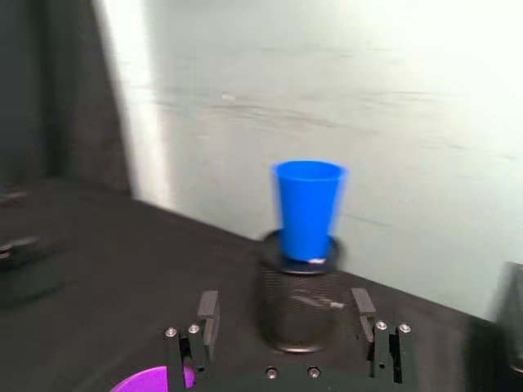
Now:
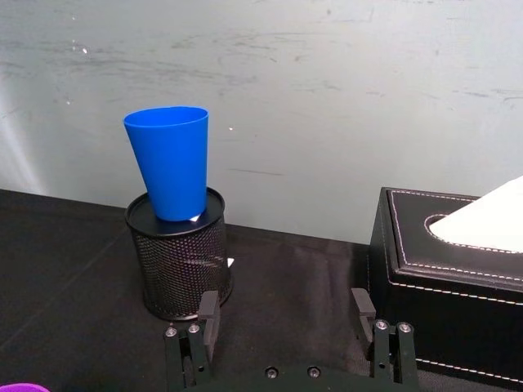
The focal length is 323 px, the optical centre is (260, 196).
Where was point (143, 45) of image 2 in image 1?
[277, 95]
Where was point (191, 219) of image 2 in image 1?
[309, 261]
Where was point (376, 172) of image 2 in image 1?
[502, 241]
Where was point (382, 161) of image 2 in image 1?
[511, 229]
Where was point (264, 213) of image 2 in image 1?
[366, 262]
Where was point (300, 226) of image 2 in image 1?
[403, 283]
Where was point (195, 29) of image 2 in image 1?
[325, 84]
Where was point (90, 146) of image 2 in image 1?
[216, 175]
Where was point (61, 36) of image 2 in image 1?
[212, 84]
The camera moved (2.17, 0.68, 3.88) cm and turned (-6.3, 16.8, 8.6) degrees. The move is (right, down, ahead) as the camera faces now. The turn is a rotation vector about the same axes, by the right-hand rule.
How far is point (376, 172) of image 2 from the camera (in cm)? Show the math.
In image 1: (502, 241)
Lens distortion: small
With the camera's turn undone = (502, 241) rotated by (6.3, -16.8, -8.6) degrees = (378, 176)
Shift in y = 176 - 172 = 4 px, too small to triangulate
Estimated depth ≈ 61.5 cm
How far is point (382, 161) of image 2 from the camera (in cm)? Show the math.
In image 1: (511, 229)
Lens distortion: small
With the camera's turn undone = (511, 229) rotated by (6.3, -16.8, -8.6) degrees = (384, 165)
Shift in y = 165 - 161 = 4 px, too small to triangulate
Estimated depth ≈ 60.1 cm
